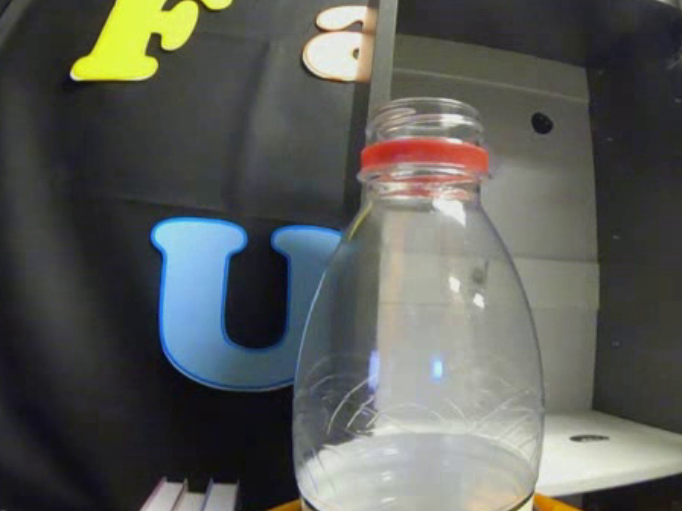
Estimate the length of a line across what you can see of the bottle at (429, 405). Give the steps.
Actual span ~ 5.5 cm
Opposite edges: (294, 405), (542, 405)
Span in pixels = 542 - 294 = 248 px
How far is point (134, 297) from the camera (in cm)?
66.6
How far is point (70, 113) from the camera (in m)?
0.654
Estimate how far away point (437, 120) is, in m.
0.108
